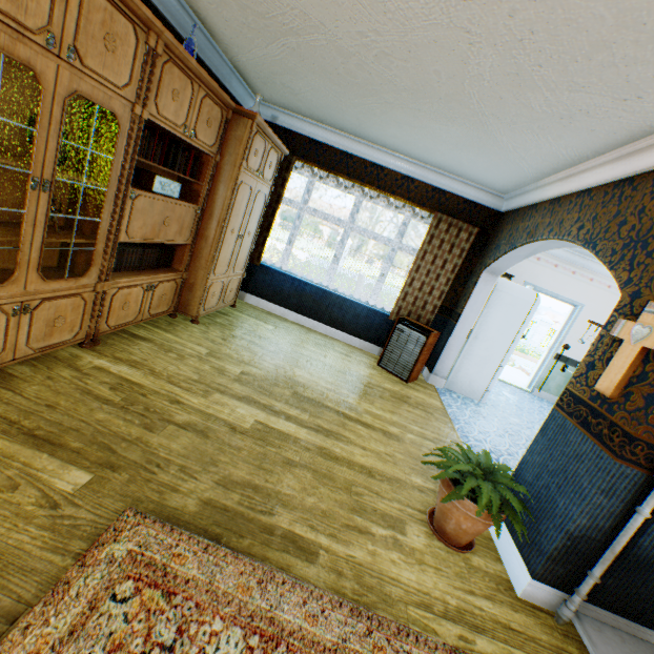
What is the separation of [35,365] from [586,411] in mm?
3941

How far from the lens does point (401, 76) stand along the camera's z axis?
3.05 metres

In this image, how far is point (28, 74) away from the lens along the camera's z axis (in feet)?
6.82

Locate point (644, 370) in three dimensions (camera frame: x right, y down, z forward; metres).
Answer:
(1.85, 0.25, 1.97)

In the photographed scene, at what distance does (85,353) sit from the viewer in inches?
114

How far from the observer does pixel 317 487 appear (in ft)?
7.99

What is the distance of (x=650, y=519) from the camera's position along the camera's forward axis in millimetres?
1978

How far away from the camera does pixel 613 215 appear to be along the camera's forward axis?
2762 mm

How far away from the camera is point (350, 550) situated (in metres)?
2.04

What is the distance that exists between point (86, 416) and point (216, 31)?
4.02m

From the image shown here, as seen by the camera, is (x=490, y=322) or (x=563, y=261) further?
(x=563, y=261)

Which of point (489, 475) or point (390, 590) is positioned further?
point (489, 475)

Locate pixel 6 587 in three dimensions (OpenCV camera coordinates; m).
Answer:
(-1.24, 1.01, 1.30)

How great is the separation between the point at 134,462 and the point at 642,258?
11.7 feet

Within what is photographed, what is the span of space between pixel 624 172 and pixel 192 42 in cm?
442

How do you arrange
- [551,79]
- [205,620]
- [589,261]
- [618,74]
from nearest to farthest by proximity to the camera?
[205,620] < [618,74] < [551,79] < [589,261]

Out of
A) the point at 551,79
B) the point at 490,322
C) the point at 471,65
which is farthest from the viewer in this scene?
the point at 490,322

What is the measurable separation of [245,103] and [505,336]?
5.56 m

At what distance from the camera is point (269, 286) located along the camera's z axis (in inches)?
241

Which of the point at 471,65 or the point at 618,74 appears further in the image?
the point at 471,65

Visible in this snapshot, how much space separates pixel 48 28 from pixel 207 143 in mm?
1852

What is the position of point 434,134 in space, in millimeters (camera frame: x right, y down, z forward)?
(1281, -2297, 3997)

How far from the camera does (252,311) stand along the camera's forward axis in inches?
229
